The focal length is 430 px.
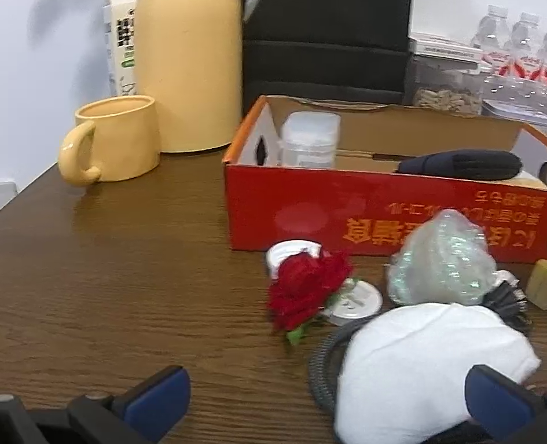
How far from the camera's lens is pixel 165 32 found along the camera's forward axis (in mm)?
456

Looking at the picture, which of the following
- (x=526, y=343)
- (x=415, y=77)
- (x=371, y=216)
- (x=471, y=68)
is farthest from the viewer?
(x=415, y=77)

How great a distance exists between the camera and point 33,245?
345mm

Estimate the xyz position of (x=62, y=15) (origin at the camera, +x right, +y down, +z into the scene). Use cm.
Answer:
(-41.4, -40.0, 69.6)

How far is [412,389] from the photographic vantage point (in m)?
0.177

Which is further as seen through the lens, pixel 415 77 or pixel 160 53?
pixel 415 77

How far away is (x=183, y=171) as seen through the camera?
477mm

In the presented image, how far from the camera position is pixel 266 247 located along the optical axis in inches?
12.83

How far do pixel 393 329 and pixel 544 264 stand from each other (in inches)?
5.44

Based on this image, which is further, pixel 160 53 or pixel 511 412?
pixel 160 53

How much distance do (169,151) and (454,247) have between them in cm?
38.0

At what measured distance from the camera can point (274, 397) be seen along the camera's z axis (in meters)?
0.209

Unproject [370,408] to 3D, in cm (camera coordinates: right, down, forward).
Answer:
(4.1, 8.1, 17.3)

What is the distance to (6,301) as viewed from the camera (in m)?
0.278

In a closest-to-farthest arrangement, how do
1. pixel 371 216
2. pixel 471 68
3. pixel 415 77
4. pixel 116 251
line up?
1. pixel 371 216
2. pixel 116 251
3. pixel 471 68
4. pixel 415 77

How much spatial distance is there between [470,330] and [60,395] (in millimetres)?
227

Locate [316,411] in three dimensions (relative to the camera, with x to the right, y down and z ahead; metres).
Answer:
(0.020, 0.094, 0.201)

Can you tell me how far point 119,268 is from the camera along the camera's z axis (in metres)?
0.314

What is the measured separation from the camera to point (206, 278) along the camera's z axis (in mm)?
302

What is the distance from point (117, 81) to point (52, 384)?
472 mm

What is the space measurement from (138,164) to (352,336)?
0.324 meters

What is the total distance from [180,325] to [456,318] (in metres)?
0.163

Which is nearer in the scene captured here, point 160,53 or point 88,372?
point 88,372
